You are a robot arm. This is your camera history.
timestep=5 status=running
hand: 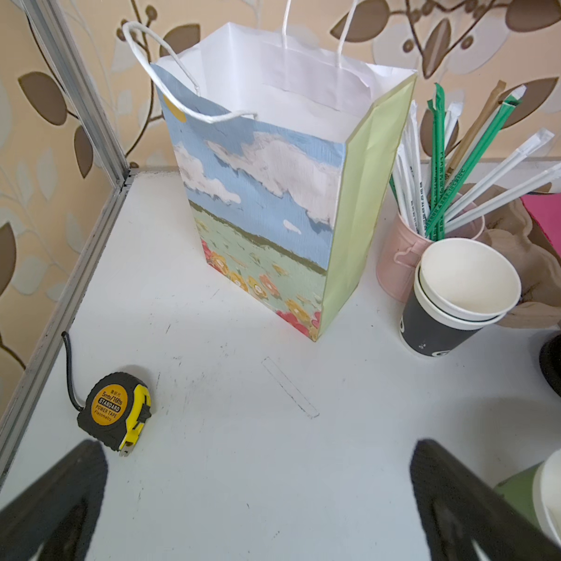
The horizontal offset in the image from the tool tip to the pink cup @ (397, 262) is 7.0 inches right.
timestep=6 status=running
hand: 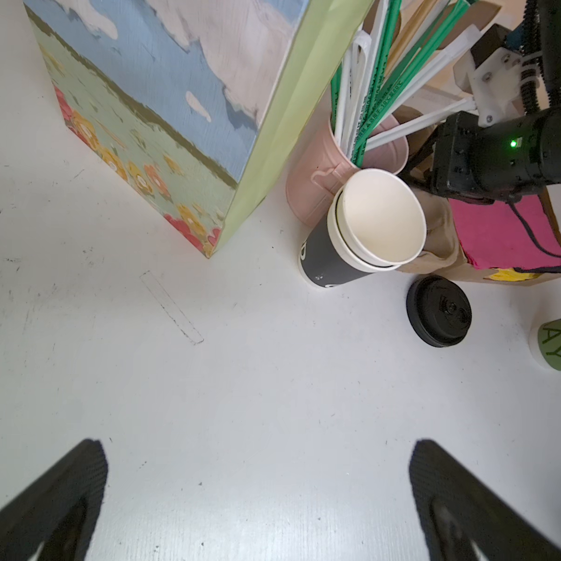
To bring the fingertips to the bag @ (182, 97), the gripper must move 1.8 inches left, 3.8 inches up and 6.4 inches forward.
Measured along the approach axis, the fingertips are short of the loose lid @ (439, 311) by 10.8 inches.
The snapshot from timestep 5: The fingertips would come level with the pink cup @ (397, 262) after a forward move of 11.8 inches.
